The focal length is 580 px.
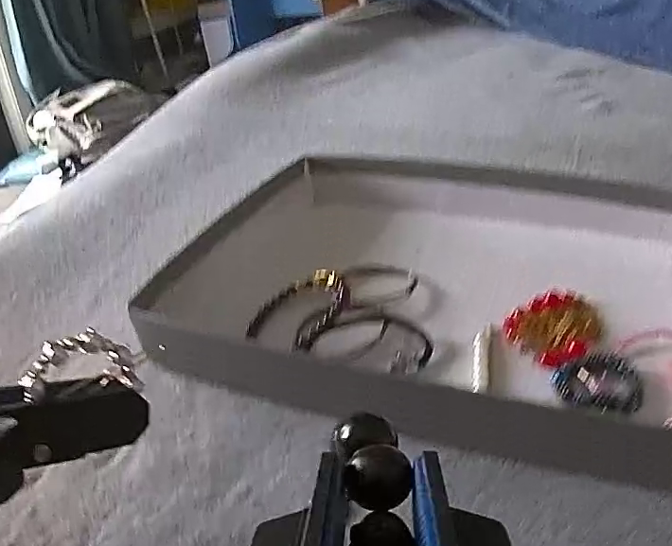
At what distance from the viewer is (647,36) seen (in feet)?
2.475

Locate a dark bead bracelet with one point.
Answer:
(378, 470)

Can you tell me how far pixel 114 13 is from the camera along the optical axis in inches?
73.12

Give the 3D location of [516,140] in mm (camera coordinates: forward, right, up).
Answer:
(482, 154, 118)

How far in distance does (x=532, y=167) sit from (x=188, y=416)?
0.324m

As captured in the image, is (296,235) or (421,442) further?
(296,235)

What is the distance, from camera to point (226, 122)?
0.587 meters

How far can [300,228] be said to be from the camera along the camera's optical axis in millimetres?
390

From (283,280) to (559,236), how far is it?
16.9 cm

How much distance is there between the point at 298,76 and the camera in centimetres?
69.2

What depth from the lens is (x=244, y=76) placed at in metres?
0.681

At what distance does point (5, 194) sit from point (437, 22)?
1423 mm

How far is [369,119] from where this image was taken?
562mm

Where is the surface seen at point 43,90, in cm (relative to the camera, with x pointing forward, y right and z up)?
(172.4, -98.6, 63.2)

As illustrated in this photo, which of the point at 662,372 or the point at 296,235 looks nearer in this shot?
the point at 662,372

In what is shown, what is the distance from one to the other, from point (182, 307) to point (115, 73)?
1914 mm

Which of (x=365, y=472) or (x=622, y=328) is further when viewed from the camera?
(x=622, y=328)

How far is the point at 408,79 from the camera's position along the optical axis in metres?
0.672
